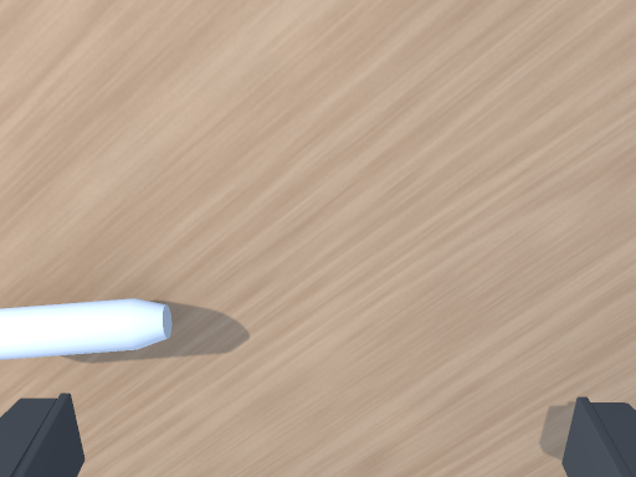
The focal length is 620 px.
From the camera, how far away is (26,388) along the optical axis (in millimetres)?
151

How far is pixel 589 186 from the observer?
131 mm

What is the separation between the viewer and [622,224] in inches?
5.28

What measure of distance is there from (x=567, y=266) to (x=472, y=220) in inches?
0.98

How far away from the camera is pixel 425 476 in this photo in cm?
16.3

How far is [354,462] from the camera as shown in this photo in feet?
0.529

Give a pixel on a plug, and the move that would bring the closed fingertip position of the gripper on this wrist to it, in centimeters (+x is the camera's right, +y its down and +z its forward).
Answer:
(82,328), offset (-5.1, -1.0, 3.7)

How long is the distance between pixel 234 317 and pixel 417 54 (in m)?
0.070

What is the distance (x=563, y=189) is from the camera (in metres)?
0.131

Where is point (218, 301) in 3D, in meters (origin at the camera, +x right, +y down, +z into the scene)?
(-0.023, 0.014, 0.141)

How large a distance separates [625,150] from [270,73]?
7.4 centimetres

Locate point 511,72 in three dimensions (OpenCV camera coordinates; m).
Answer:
(0.038, -0.032, 0.121)

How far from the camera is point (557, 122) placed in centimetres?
12.5

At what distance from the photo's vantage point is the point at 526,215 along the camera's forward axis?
13.3cm

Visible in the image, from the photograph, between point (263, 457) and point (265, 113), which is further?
point (263, 457)

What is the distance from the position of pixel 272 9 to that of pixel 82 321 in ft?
0.246

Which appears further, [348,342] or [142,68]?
[348,342]
